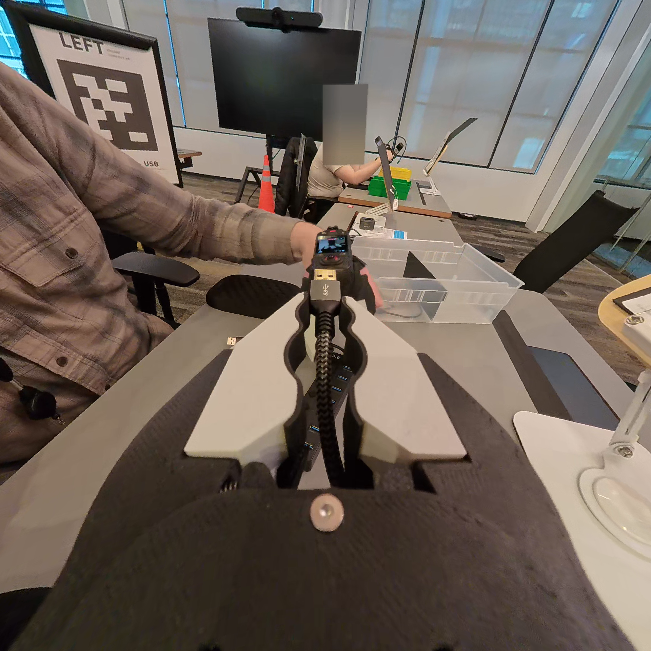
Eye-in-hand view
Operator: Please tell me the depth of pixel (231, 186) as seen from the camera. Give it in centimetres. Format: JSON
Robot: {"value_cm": 475.8}
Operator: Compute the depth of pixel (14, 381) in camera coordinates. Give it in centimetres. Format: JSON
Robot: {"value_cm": 30.3}
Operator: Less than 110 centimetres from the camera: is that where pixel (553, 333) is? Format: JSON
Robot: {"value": true}
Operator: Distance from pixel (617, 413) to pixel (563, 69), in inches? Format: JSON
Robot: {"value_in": 215.9}
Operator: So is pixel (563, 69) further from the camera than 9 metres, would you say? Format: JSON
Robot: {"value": false}
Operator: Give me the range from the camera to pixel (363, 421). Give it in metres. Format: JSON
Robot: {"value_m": 0.071}
